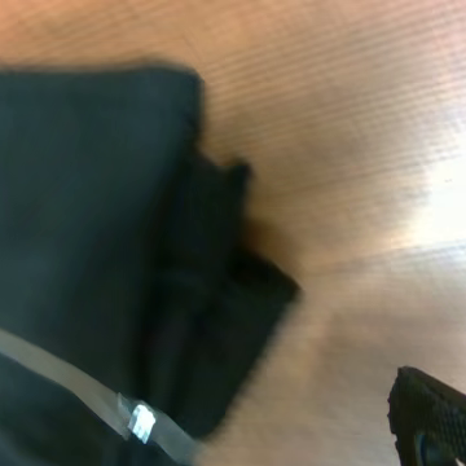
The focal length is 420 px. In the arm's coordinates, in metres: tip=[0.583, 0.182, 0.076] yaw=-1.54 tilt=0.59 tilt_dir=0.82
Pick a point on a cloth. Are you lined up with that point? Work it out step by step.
Cloth: pixel (78, 247)
Going straight down, the gripper lands at: (260, 317)
Offset right in the image ≈ -0.059 m
Offset up in the image ≈ 0.025 m
Image right, in the arm's axes = (cos(yaw), sin(yaw)) = (cos(-1.54), sin(-1.54)) = (0.031, -1.000)
Image up, in the arm's axes = (-sin(yaw), cos(yaw)) = (1.000, 0.031)
Move = offset right * image right + offset up * image up = -0.059 * (0.031, -1.000) + 0.025 * (1.000, 0.031) = (0.023, 0.060) m
Target = tip + move = (0.583, 0.182) + (0.023, 0.060) = (0.606, 0.242) m
Length of the move = sqrt(0.023^2 + 0.060^2) = 0.064 m
Lined up (within 0.02 m)? 0.064 >= 0.02, so no
